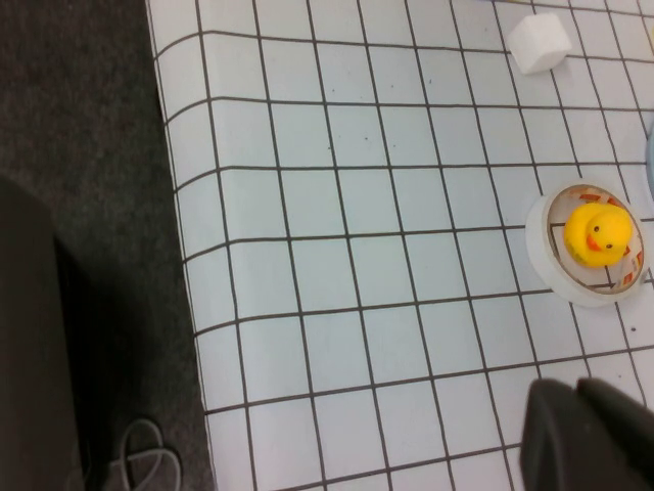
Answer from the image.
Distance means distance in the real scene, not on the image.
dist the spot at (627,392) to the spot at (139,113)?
The distance is about 93.6 cm.
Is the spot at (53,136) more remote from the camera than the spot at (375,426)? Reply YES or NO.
YES.
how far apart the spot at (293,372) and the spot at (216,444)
Approximately 6.3 cm.
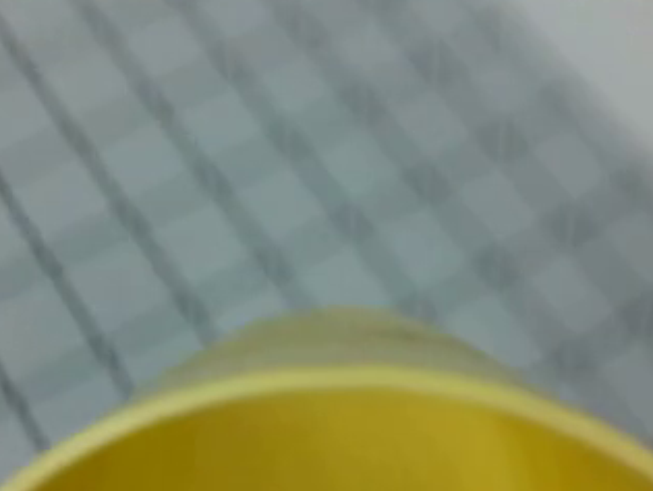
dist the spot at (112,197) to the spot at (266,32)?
The distance is about 10.2 cm.
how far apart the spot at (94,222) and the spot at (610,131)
Approximately 20.4 cm.
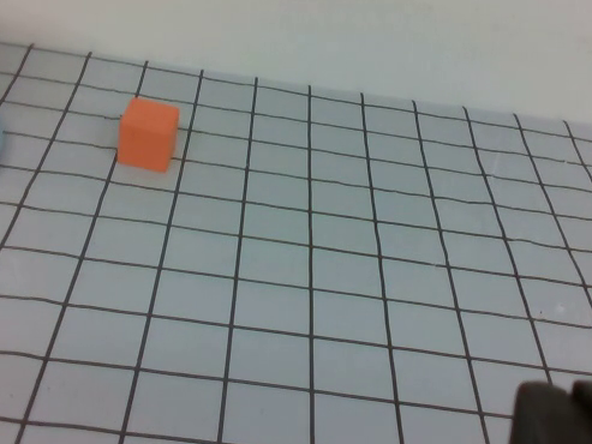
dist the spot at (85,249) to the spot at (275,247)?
The distance is about 11.9 cm.
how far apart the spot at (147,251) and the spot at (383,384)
Approximately 16.3 cm.
